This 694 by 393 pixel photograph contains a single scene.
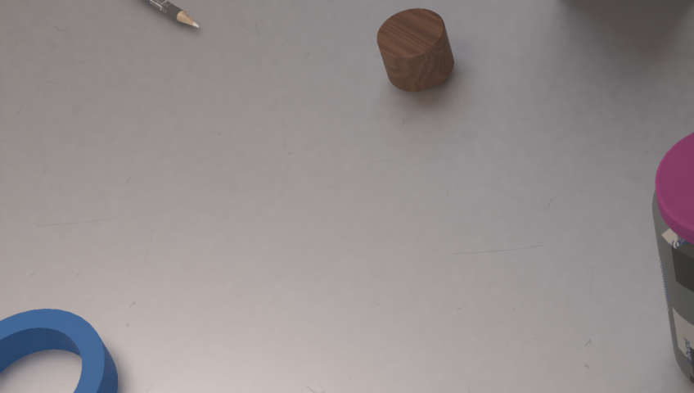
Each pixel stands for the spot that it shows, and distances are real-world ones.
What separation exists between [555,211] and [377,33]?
18.5 cm

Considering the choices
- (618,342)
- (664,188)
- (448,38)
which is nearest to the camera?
(664,188)

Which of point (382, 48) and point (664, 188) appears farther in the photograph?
point (382, 48)

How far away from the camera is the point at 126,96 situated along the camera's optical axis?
116.6cm

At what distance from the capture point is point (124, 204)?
1.10m

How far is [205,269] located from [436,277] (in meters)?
0.15

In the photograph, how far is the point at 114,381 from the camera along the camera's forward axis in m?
0.99

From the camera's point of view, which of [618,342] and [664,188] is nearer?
[664,188]

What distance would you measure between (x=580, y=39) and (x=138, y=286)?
339 mm

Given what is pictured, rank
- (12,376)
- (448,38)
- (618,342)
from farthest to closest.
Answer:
(448,38) → (12,376) → (618,342)

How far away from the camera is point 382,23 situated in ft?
3.77

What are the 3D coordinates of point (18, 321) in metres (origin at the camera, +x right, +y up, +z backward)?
(-0.207, -0.079, -1.018)

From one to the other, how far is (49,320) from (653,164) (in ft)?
1.28

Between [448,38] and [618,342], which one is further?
[448,38]

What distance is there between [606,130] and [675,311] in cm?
20.9

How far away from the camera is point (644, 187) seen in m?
1.00

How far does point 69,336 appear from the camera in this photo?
1000mm

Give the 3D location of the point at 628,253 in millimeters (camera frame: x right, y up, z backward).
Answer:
(169, -34, -969)

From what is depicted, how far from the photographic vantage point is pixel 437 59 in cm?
108.2

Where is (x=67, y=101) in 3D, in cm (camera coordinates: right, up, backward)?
(-20.4, 6.9, -117.8)

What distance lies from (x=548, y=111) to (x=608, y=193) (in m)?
0.08

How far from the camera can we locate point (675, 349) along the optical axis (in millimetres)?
893

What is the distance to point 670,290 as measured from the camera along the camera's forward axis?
0.84 meters
